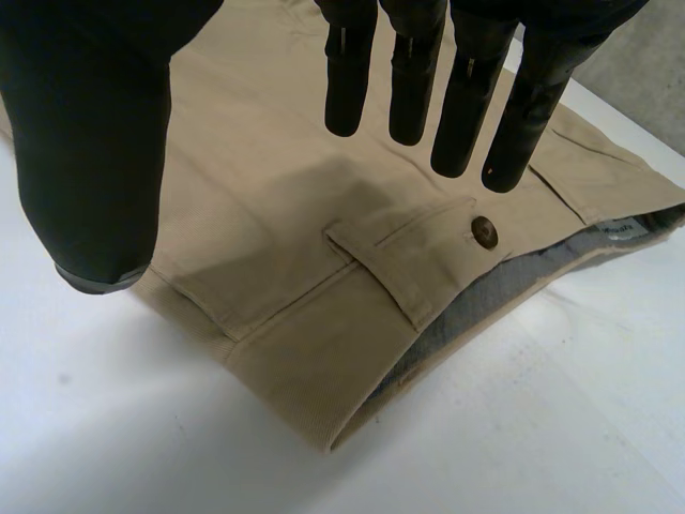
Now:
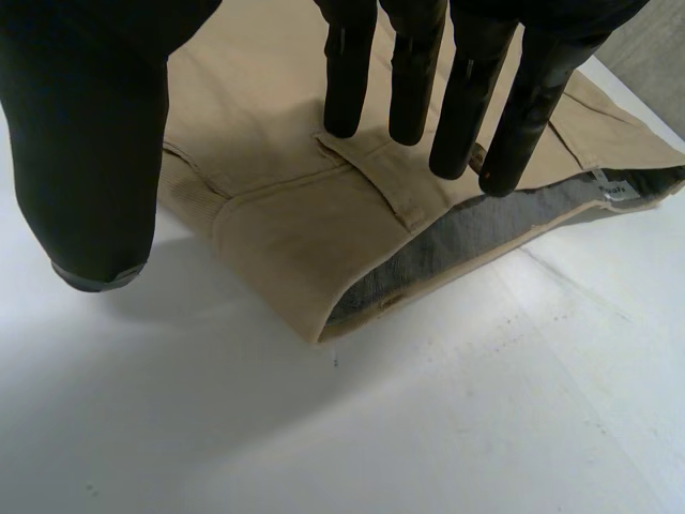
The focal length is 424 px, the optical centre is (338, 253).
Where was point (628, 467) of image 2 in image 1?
[652, 474]
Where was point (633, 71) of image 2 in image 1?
[598, 79]
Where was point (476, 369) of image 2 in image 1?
[500, 403]
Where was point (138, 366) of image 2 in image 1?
[213, 451]
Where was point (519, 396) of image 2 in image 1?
[542, 422]
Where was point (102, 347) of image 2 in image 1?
[180, 439]
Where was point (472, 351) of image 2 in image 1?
[493, 387]
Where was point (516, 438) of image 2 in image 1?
[545, 462]
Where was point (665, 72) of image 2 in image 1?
[627, 77]
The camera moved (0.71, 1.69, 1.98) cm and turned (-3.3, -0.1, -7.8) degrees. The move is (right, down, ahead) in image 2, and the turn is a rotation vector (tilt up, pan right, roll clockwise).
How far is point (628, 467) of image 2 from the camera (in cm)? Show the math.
Match in image 1: (652, 474)
Lens distortion: small
Without the rotation = (652, 474) rotated by (3.3, 0.1, 7.8) degrees = (613, 483)
Disparity in y = 483 - 467 = 16 px
Pixels from centre = 483 - 253 = 230 px
Depth = (focal length · move down - pixels from centre · move ahead) / disparity = (424 · 1.69 - 230 · 1.98) / 16 = (716.56 - 455.4) / 16 = 261.16 / 16 = 16.3 cm
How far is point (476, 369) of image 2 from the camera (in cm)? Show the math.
Match in image 1: (500, 403)
Lens distortion: small
Without the rotation = (500, 403) rotated by (3.3, 0.1, 7.8) degrees = (478, 396)
Disparity in y = 396 - 369 = 27 px
Pixels from centre = 396 - 253 = 143 px
Depth = (focal length · move down - pixels from centre · move ahead) / disparity = (424 · 1.69 - 143 · 1.98) / 27 = (716.56 - 283.14) / 27 = 433.42 / 27 = 16.1 cm
